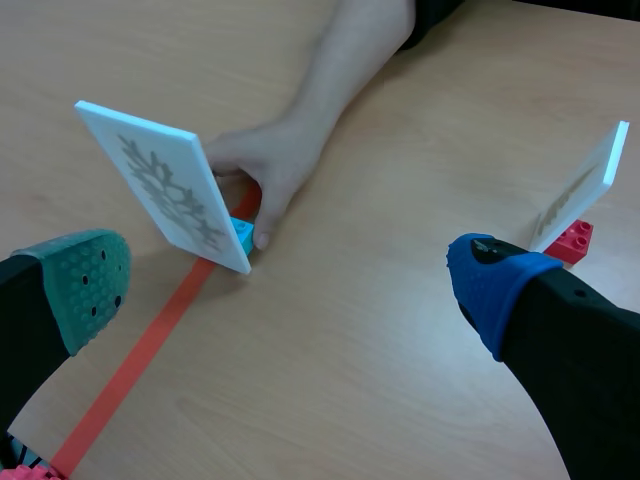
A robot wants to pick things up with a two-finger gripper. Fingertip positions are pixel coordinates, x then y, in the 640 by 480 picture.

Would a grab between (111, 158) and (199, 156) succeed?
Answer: No

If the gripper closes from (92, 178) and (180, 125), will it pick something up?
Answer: Yes

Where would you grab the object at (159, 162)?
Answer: [[118, 189], [188, 128]]

